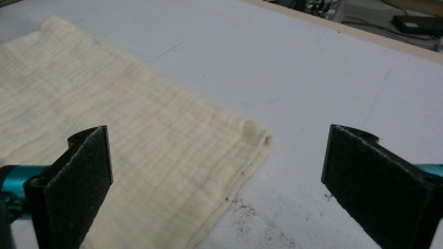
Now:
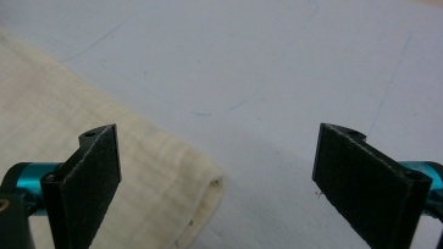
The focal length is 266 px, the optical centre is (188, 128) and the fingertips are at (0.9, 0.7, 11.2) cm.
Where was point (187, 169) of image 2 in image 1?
[248, 131]
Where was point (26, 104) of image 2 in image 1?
[122, 86]
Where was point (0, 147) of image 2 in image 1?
[108, 110]
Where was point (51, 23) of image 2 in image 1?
[130, 36]
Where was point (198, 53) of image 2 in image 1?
[242, 65]
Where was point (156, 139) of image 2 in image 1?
[224, 113]
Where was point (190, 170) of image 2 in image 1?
[251, 130]
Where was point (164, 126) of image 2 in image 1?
[225, 107]
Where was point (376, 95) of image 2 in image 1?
[367, 104]
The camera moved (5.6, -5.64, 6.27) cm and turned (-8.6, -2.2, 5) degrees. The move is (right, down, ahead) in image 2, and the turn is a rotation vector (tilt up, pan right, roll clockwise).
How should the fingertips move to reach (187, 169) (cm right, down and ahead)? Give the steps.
In image 1: (248, 131)
Lens distortion: small
Without the rotation = (248, 131) rotated by (8.6, 2.2, -5) degrees = (258, 85)
Parallax in y = 85 − 169 = -84 px
Pixels from centre = 85 − 128 = -43 px
Depth = (focal length × move down − pixels from centre × move ahead) / parallax = (266 × (-5.64) − (-43) × 6.27) / (-84) = (-1500.24 − (-269.61)) / (-84) = -1230.63 / (-84) = 14.7 cm
Right of the camera = (x − centre x) × depth / focal length = (187 − 188) × 14.7 / 266 = -0.1 cm
Down from the camera = (y − centre y) × depth / focal length = (169 − 128) × 14.7 / 266 = 2.3 cm
From the fingertips = (right, down, depth) − fingertips = (-0.1, 2.3, 14.7) − (0.9, 0.7, 11.2) = (-1.0, 1.6, 3.5) cm
Between the fingers? no
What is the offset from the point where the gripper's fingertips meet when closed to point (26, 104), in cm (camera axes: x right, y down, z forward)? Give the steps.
In image 1: (122, 86)
Lens distortion: small
Without the rotation = (122, 86) rotated by (8.6, 2.2, -5) degrees = (125, 50)
Parallax in x = 125 − 26 = 99 px
Pixels from centre = 125 − 188 = -63 px
Depth = (focal length × move right − pixels from centre × move ahead) / parallax = (266 × 5.6 − (-63) × 6.27) / 99 = (1489.6 − (-395.01)) / 99 = 1884.61 / 99 = 19.0 cm
Right of the camera ≈ -11.7 cm
Down from the camera ≈ -1.8 cm
From the fingertips = (right, down, depth) − fingertips = (-11.7, -1.8, 19.0) − (0.9, 0.7, 11.2) = (-12.6, -2.5, 7.8) cm
Between the fingers? no
